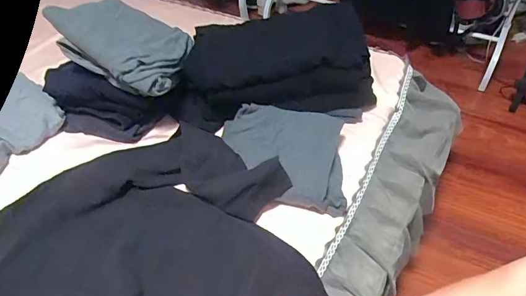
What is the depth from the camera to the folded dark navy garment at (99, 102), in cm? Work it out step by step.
Edges: (44, 76), (163, 117)
Physical size across the view ≈ 25.3 cm
Size in the image = √((163 − 44)² + (117 − 76)²) = 126 px
Focal length ≈ 390 px
Distance from the camera = focal length × physical size / size in the image = 390 × 25.3 / 126 = 78.3 cm
